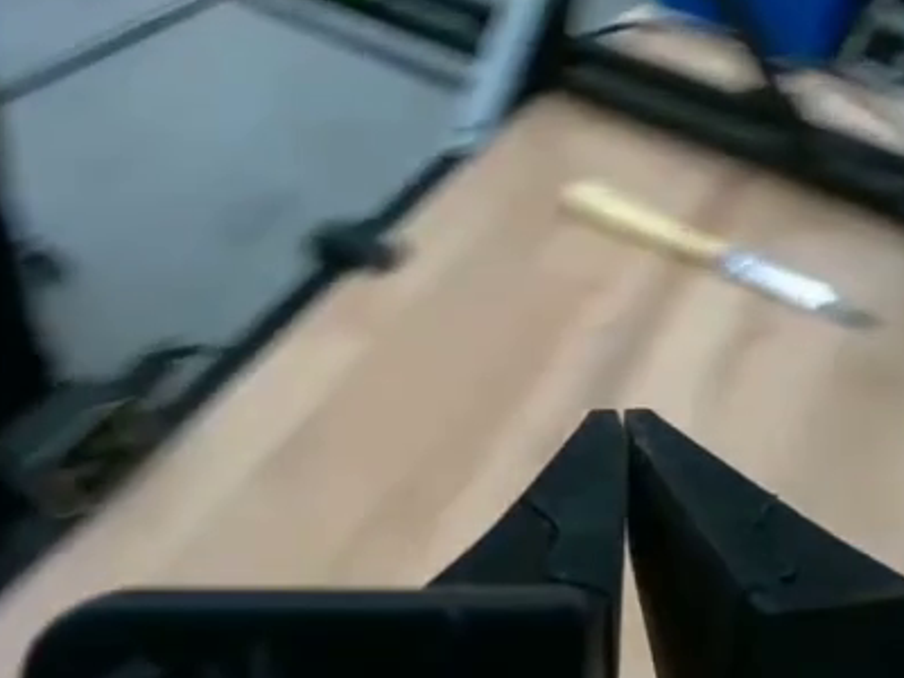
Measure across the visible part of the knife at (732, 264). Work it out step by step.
Real span ≈ 21.9 cm
Edge pixels: (564, 190), (870, 325)
Apparent span = √((870 - 564)² + (325 - 190)²) = 334 px
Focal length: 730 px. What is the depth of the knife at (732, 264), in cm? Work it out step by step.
Distance = focal length × real span / apparent span = 730 × 21.9 / 334 = 47.9 cm
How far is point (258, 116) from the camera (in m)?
1.936
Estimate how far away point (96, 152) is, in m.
1.781
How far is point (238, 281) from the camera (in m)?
1.551
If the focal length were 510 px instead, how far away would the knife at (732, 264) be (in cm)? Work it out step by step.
Distance = focal length × real span / apparent span = 510 × 21.9 / 334 = 33.4 cm
